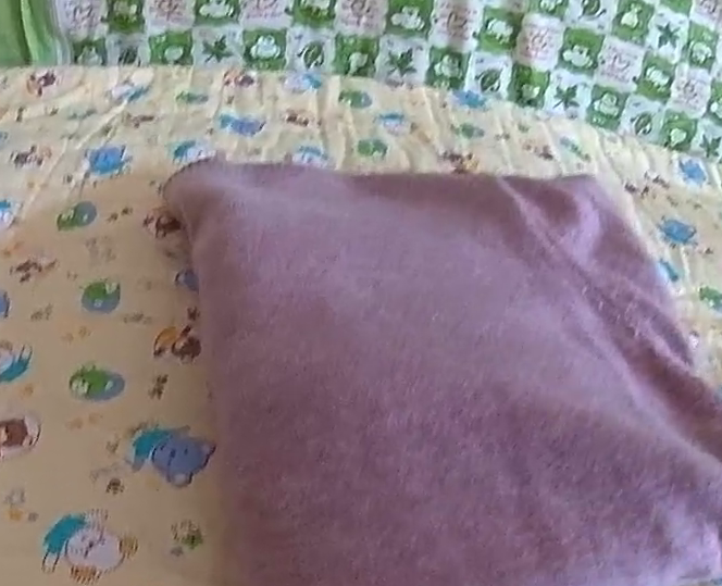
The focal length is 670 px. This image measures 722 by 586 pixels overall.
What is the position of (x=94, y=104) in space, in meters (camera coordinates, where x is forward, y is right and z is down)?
(0.520, -0.211, -0.168)

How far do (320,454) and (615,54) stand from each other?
533mm

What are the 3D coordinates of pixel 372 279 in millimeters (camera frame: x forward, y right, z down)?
(290, 5, -6)

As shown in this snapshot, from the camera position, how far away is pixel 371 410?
22.5cm

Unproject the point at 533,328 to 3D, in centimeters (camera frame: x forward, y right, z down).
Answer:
(28.4, 7.4, 1.2)

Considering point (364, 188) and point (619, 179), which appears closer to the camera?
point (364, 188)

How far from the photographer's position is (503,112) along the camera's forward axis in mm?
581

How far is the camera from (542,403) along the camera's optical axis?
23.5 centimetres

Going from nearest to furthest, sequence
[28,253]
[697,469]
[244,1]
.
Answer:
[697,469]
[28,253]
[244,1]

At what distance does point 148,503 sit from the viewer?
247mm

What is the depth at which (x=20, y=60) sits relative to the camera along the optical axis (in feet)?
1.814

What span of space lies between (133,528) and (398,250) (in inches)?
6.77

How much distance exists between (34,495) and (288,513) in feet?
0.384

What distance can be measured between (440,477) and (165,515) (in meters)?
0.111

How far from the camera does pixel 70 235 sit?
0.406 meters

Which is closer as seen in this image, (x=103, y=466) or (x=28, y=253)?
(x=103, y=466)

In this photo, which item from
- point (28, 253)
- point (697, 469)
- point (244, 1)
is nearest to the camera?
point (697, 469)

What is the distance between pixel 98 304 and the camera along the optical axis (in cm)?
35.5

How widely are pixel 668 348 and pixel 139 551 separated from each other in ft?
0.846

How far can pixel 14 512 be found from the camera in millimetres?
231

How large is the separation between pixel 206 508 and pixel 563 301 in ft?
0.621

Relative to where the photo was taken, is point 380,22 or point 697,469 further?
point 380,22

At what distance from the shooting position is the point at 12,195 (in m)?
0.423
